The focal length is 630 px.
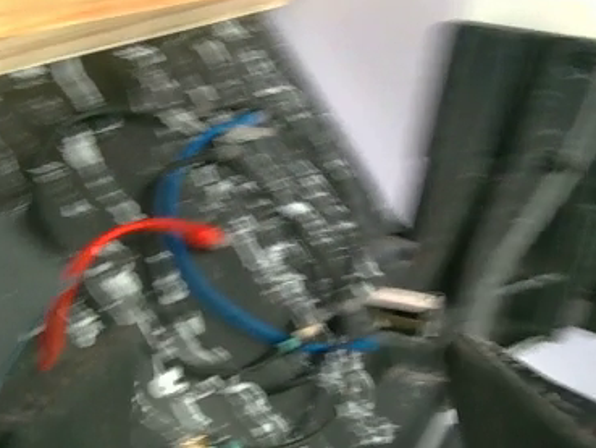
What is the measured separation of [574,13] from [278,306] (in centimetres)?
39.2

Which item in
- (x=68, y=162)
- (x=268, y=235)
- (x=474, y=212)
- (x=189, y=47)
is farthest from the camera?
(x=189, y=47)

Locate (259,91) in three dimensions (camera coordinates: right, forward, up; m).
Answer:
(-0.042, 0.698, 0.144)

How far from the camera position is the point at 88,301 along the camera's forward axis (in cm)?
42.1

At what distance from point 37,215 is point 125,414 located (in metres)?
0.326

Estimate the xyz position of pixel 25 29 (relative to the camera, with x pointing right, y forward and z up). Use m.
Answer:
(-0.180, 0.423, 0.128)

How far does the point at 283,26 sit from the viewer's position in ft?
2.660

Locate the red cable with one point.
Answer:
(128,228)

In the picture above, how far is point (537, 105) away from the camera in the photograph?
0.205m

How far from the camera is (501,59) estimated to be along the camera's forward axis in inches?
8.20

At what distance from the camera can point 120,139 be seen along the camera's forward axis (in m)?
0.512

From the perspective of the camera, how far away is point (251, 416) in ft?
1.566

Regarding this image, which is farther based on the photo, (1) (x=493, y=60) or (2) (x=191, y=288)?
(2) (x=191, y=288)

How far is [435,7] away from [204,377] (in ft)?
1.733

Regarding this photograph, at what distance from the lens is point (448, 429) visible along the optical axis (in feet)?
2.149

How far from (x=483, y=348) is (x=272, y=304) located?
1.420 feet

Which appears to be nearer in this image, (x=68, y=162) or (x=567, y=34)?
(x=567, y=34)

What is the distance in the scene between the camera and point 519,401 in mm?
100
